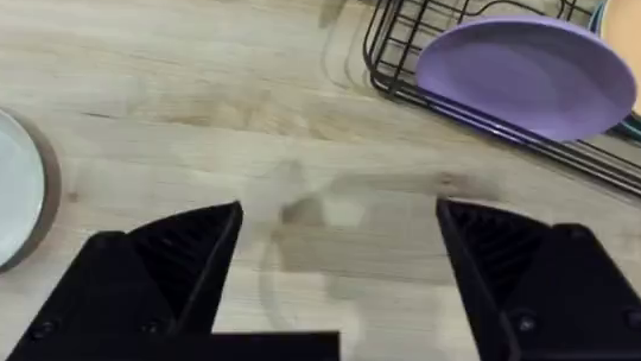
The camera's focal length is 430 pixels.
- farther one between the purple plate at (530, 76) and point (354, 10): point (354, 10)
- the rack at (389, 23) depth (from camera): 460 millimeters
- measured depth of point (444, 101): 414 millimeters
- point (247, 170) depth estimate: 444 millimeters
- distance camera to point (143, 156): 441 millimeters
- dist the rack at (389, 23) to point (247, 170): 218 millimeters
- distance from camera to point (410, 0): 461 millimeters
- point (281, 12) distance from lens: 458 millimeters
